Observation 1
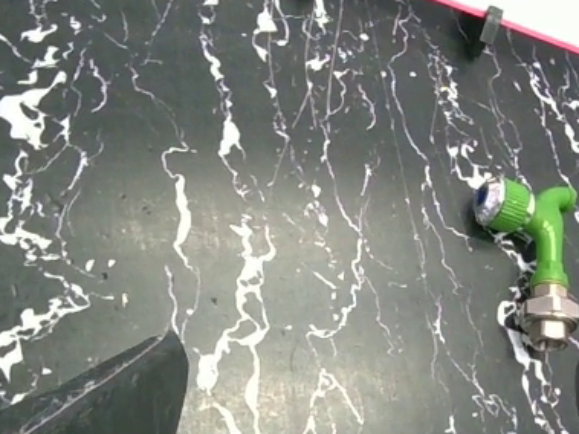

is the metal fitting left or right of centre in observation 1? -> right
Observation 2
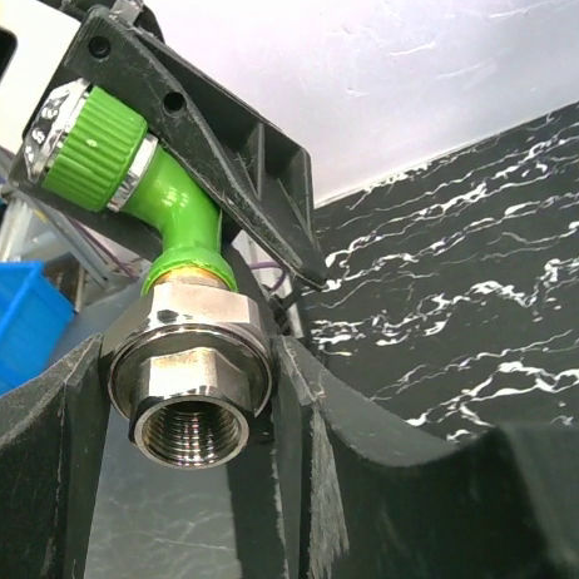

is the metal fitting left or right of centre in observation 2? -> left
